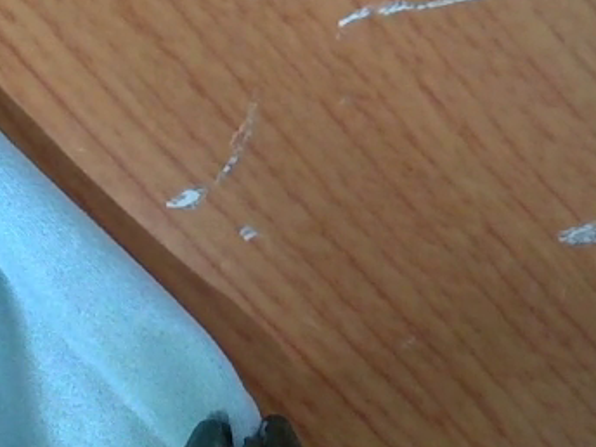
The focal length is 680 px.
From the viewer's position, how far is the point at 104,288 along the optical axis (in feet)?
0.31

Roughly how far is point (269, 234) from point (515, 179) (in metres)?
0.03

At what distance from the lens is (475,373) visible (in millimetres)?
96

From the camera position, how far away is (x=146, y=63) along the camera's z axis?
94mm

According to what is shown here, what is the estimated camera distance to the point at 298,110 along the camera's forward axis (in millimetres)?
94

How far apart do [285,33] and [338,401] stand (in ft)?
0.17

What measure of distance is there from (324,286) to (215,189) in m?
0.02

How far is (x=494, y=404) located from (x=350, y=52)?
0.171 ft

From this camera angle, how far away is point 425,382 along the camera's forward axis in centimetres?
9.7

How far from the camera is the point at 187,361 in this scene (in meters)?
0.09

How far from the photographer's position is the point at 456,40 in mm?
93

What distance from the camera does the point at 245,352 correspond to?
0.10 metres

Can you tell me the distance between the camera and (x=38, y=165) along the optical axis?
96mm

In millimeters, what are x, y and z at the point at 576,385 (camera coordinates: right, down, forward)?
(38, 22, 96)

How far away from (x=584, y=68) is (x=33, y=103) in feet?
0.25

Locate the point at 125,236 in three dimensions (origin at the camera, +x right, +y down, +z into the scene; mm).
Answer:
(-25, 2, 96)

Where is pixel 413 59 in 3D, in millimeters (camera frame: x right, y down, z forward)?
(15, -22, 93)

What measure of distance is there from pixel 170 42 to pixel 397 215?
4.0 cm
